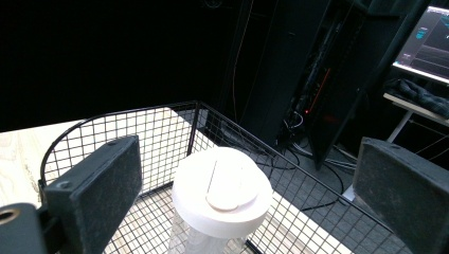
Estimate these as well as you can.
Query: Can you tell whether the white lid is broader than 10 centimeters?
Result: no
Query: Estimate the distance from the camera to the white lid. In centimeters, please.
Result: 16.9
